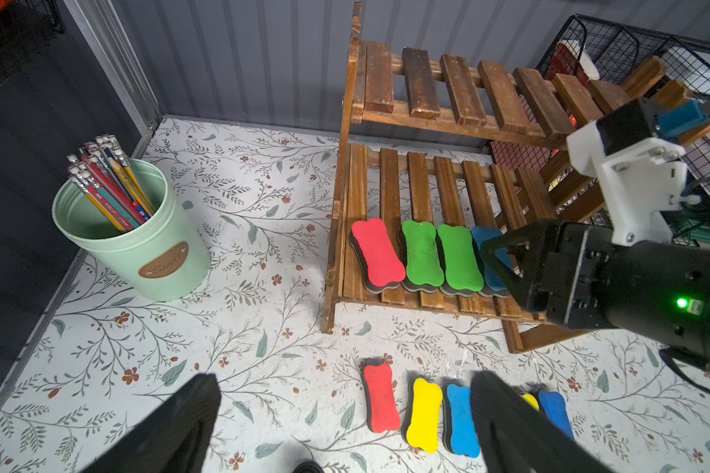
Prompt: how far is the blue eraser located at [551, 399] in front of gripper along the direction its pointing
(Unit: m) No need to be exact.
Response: 0.16 m.

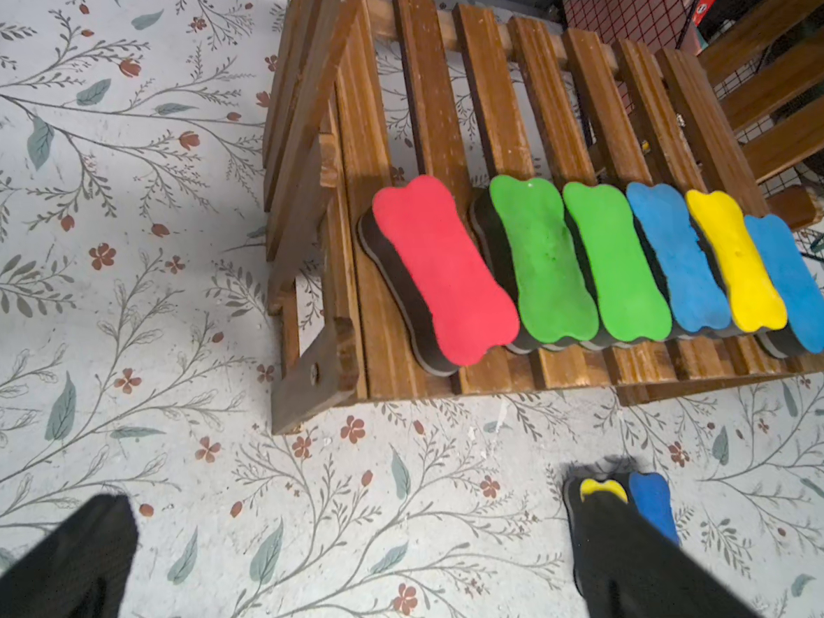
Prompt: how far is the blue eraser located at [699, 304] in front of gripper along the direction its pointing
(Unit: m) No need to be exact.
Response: 0.11 m.

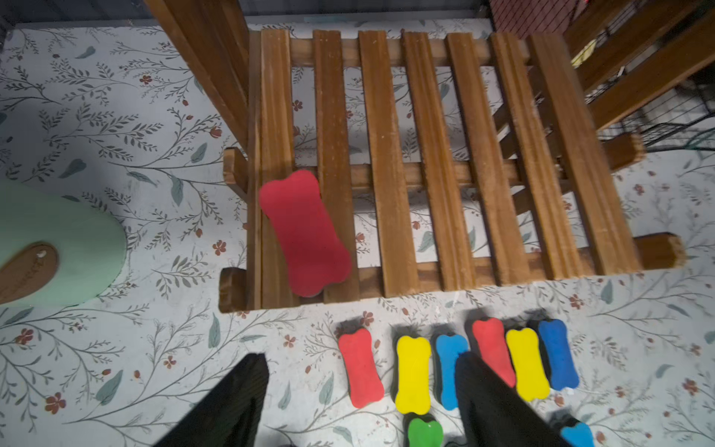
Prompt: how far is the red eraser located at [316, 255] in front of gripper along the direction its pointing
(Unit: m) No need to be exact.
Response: 0.06 m.

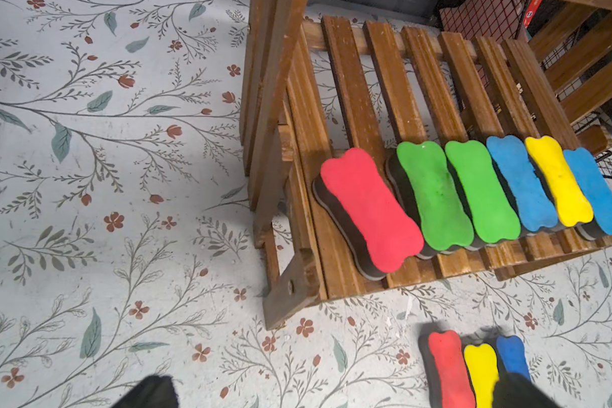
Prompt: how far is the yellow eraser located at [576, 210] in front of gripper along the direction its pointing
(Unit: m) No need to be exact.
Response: 0.16 m.

